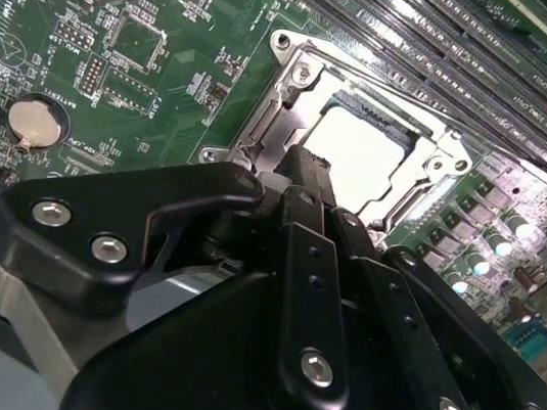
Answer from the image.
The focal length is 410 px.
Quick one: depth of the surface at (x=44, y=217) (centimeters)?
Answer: 7.0 centimeters from the camera.
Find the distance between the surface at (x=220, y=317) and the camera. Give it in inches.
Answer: About 2.9 inches from the camera.
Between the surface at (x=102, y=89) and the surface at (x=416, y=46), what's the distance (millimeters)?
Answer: That's roughly 124 millimeters.
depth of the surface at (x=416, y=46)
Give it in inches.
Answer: Looks like 6.0 inches.
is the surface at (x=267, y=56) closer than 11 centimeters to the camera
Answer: No.
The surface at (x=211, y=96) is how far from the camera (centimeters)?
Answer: Approximately 16.3 centimeters.
